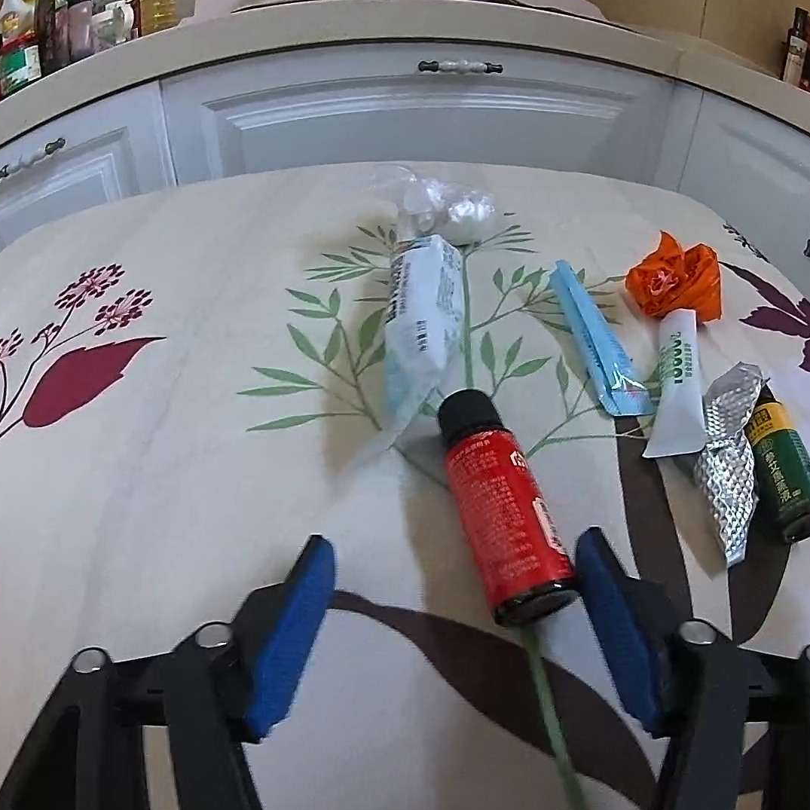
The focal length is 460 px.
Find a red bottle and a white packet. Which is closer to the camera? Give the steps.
Red bottle: pixel (501, 515), depth ~ 11.5 cm
White packet: pixel (420, 321), depth ~ 14.9 cm
Comparison: 11.5 < 14.9
Closer: red bottle
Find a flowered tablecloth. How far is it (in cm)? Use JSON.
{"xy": [145, 462], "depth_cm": 14.1}
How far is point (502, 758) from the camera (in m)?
0.092
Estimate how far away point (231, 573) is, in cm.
11.9
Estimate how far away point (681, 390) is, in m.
0.162
